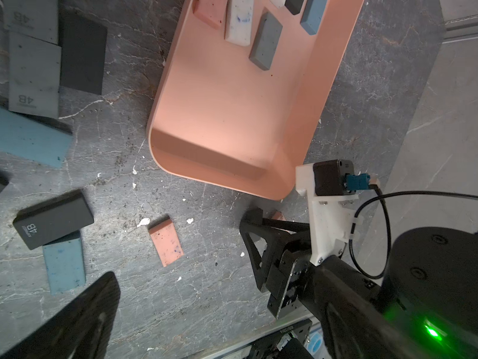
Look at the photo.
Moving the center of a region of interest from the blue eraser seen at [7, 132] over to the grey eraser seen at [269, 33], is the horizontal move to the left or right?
right
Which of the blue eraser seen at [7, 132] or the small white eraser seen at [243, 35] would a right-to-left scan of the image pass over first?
the small white eraser
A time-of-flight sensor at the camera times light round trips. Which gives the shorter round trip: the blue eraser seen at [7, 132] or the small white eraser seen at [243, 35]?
the blue eraser
